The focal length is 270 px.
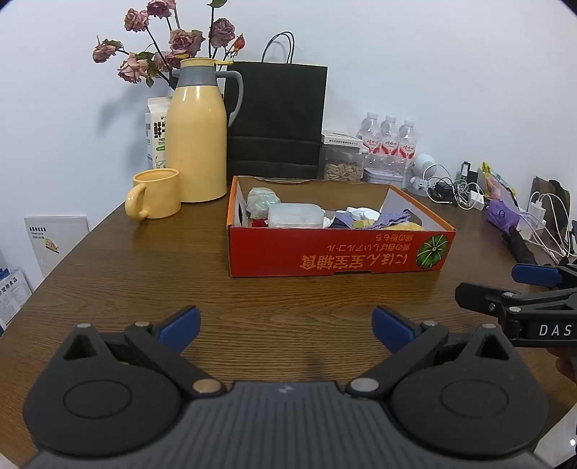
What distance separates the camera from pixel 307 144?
0.65 metres

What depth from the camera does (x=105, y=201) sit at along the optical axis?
786 mm

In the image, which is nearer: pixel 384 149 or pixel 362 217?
pixel 362 217

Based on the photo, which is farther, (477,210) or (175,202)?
(477,210)

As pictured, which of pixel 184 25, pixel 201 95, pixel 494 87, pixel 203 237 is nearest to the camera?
pixel 203 237

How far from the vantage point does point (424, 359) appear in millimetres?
70

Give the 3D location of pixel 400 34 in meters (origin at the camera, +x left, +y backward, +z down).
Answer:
(-0.351, -0.594, -0.638)

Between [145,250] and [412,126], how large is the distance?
2.544 feet

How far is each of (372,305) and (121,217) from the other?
47.7 centimetres

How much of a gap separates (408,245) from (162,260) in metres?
0.34

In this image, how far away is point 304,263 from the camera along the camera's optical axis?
1.085 ft

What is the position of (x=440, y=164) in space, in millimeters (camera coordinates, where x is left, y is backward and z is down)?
(-484, -729, -241)

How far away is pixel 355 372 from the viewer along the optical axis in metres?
0.22

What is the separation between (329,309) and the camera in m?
0.29

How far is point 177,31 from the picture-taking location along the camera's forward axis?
413 mm

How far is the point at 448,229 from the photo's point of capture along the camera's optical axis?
0.36m

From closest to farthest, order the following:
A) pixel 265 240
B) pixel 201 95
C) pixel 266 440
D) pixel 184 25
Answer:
pixel 266 440, pixel 265 240, pixel 201 95, pixel 184 25

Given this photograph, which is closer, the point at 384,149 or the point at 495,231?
the point at 495,231

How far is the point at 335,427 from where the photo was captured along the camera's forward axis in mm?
45

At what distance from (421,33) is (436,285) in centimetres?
79.4

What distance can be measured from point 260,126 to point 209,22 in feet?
1.25

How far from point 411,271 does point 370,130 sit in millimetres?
516

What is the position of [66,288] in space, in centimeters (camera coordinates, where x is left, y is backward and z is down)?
(29.4, -26.6, 6.4)
